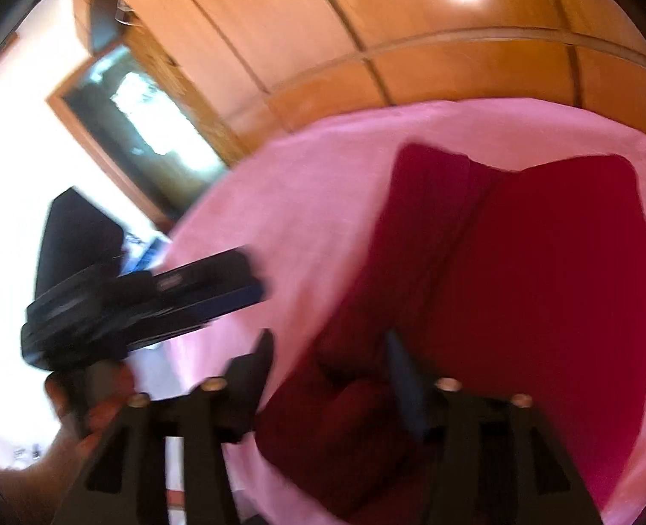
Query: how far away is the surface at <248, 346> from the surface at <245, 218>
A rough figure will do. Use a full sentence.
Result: The direct distance between the surface at <245, 218> and the surface at <248, 346> works out to 23 cm.
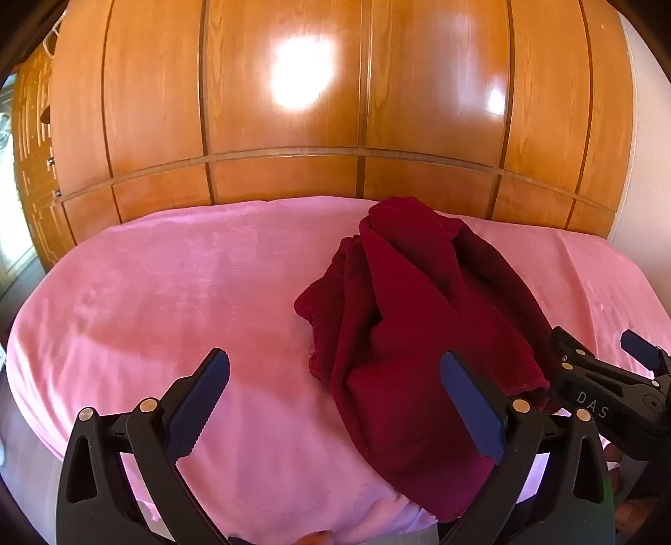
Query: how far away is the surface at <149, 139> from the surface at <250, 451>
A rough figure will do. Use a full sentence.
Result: The direct distance between the surface at <250, 451> and the surface at <149, 139> works out to 62 cm.
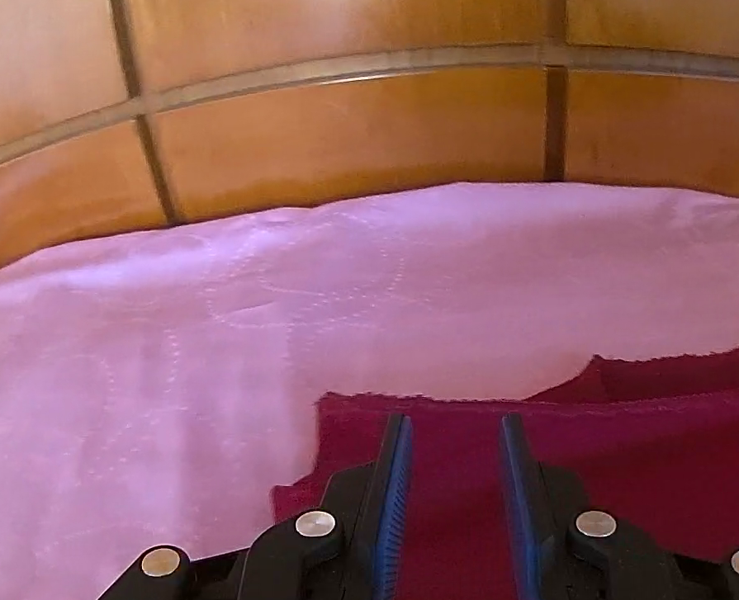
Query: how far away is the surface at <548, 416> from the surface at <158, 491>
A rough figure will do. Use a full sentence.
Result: The direct distance between the surface at <158, 491> and the surface at <548, 416> works out to 19 cm.
